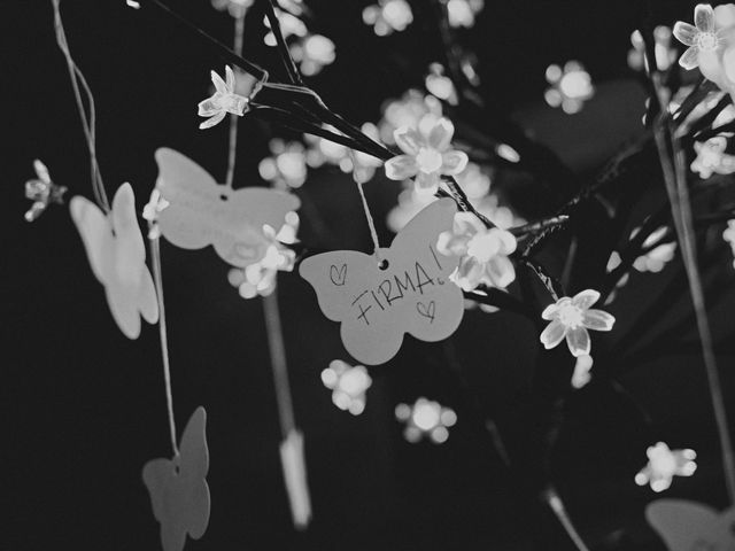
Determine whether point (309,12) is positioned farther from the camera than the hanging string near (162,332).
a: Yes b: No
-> a
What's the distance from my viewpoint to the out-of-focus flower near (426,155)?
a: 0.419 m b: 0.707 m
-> a
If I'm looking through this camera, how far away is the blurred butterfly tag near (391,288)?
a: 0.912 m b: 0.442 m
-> b
